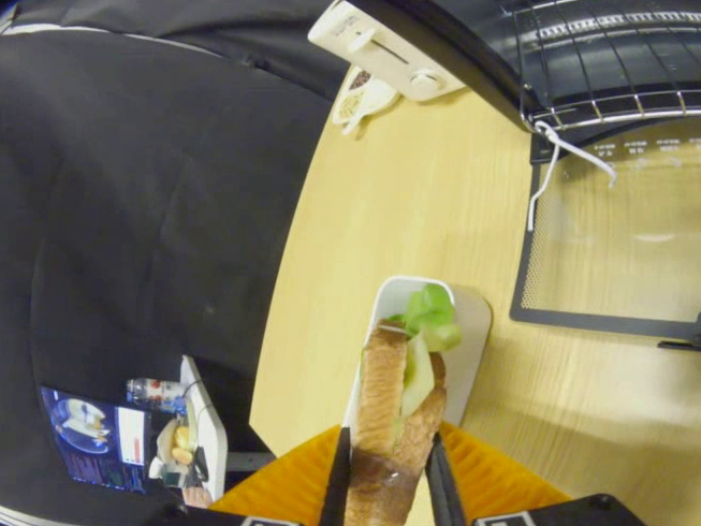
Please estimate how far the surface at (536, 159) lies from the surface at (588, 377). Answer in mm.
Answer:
The distance is about 180 millimeters.
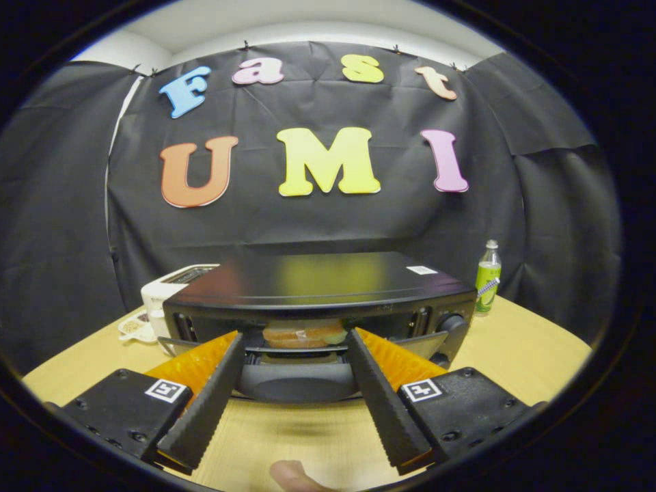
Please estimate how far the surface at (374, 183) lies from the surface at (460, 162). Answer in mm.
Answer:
The distance is about 441 millimeters.
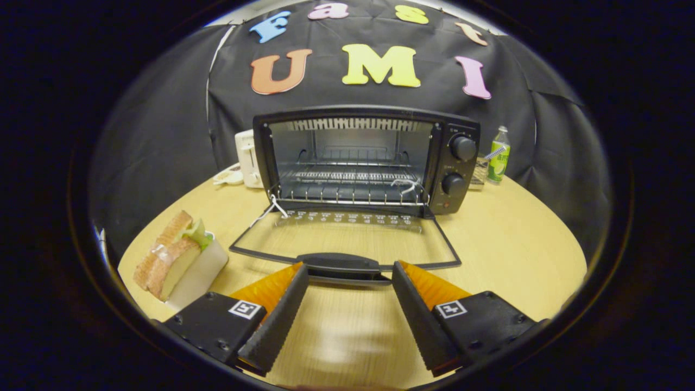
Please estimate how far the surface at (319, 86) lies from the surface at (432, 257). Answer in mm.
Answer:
The distance is about 811 millimeters.
